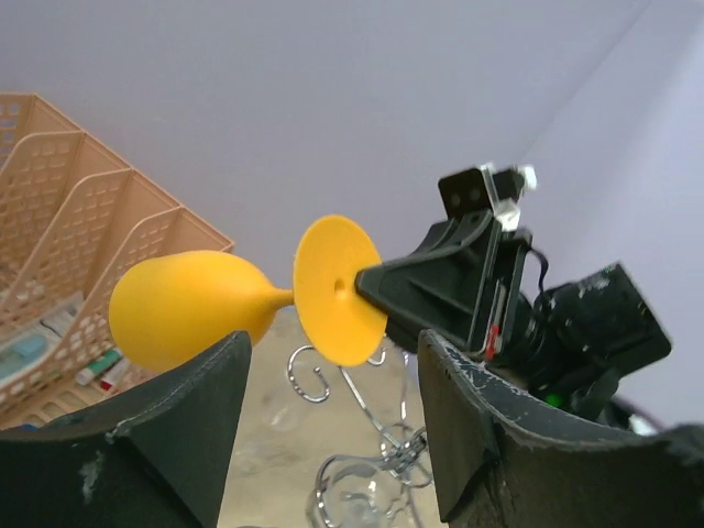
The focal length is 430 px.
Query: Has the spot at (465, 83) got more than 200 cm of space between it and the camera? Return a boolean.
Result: false
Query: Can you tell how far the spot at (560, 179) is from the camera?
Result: 88.2 cm
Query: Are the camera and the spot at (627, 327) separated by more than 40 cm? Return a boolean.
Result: false
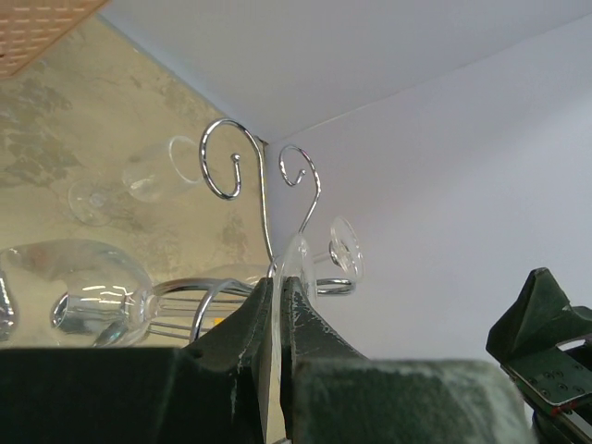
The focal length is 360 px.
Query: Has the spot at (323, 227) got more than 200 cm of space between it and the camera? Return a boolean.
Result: false
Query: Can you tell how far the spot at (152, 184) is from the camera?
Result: 42.4 cm
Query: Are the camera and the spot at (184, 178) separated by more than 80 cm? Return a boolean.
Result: false
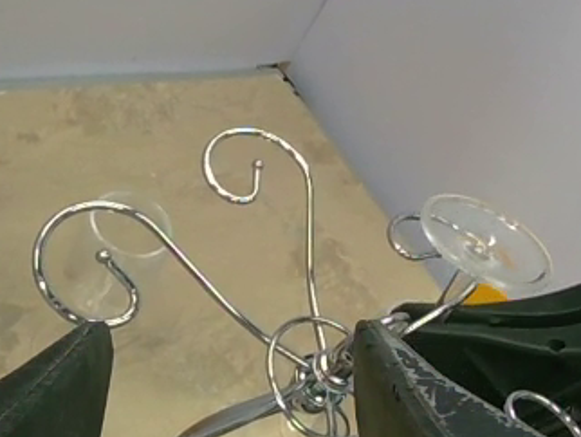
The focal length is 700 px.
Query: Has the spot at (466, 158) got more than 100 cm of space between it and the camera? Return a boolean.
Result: false
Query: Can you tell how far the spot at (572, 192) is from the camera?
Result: 77.6 cm
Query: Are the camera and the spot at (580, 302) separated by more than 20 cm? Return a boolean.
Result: true
